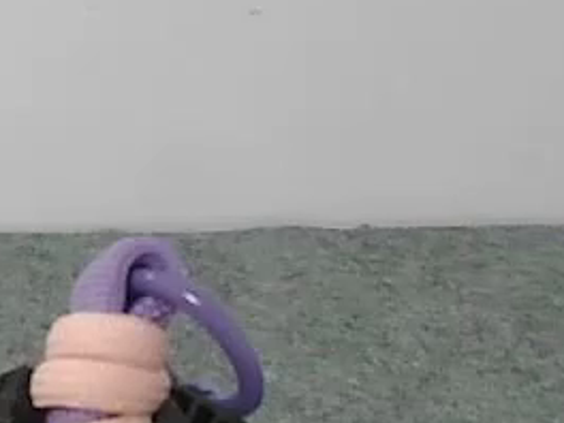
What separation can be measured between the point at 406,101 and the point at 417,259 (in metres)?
0.081

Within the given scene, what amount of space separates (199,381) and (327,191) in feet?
0.483

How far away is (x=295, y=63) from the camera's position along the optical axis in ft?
1.568

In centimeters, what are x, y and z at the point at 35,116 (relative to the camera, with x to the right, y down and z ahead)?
(-12.5, -4.9, 48.0)

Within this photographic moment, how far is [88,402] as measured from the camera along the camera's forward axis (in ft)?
0.375

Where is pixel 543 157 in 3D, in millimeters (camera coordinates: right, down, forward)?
(136, -29, 532)

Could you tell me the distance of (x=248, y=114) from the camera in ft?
1.619

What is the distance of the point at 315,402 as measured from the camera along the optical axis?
1.402 feet

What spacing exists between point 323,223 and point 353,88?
0.082 meters

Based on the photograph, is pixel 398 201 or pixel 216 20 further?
pixel 398 201

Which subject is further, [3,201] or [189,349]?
[3,201]

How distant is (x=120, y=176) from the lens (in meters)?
0.509

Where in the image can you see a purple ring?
[193,310]

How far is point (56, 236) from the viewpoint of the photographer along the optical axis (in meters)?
0.495

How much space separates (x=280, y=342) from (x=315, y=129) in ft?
0.384

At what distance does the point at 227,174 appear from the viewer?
0.516m

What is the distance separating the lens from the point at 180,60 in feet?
1.542
